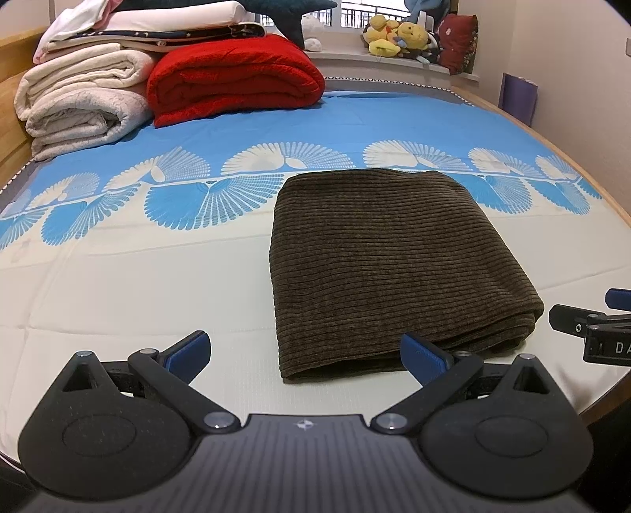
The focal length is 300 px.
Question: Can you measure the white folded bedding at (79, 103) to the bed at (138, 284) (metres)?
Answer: 0.780

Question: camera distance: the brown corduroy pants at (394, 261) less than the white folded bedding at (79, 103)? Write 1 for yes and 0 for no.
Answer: 1

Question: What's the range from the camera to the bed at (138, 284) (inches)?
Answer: 13.8

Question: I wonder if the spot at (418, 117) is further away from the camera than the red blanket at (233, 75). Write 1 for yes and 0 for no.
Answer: 1

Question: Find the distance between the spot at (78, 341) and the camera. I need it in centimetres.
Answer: 27.8

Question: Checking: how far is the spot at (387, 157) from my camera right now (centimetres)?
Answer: 61.1

